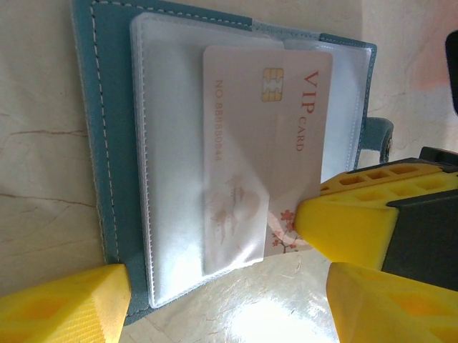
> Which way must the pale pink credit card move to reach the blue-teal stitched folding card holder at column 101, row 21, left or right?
left
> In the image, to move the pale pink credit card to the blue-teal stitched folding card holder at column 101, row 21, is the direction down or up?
up
